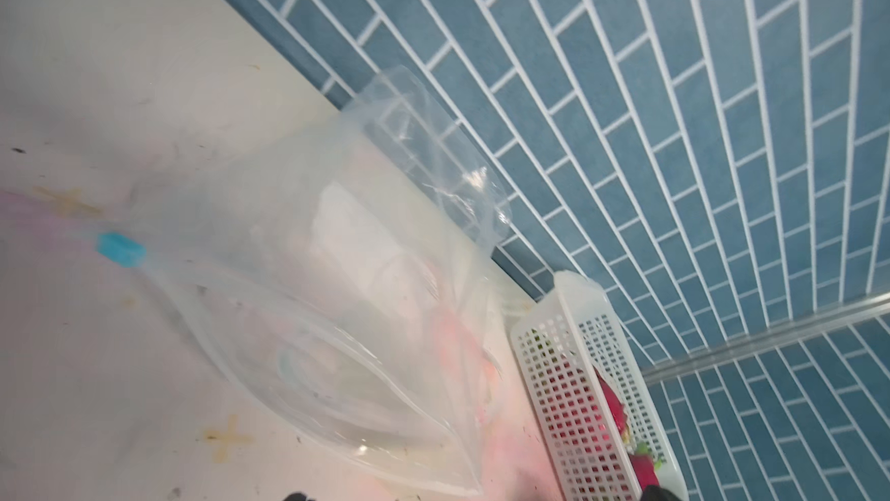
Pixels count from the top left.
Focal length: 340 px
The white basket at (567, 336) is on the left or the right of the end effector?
Right.
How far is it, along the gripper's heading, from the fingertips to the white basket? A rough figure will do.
283 mm.
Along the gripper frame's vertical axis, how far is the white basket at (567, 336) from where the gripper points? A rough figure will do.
Down by 131 mm.
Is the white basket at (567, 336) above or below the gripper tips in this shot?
Above.
